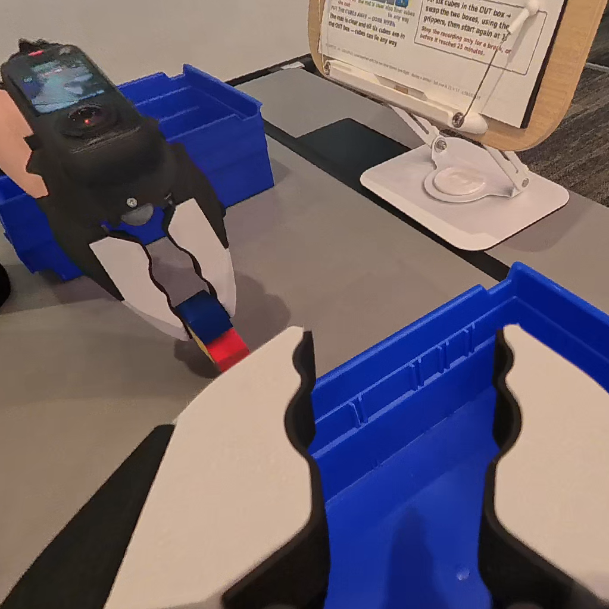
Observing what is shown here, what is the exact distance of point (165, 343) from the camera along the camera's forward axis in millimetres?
486

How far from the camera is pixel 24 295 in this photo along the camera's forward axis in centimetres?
59.6

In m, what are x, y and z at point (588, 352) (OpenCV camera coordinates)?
(0.182, 0.030, 0.271)

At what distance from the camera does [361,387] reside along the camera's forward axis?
28.5 cm

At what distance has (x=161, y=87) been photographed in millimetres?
744

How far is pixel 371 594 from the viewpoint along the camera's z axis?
268mm

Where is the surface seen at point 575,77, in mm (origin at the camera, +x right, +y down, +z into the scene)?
(196, -160, 323)

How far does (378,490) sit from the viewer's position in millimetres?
316

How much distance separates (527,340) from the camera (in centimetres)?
10.8

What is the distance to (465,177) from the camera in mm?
570

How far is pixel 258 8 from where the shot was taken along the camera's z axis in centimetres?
309.1
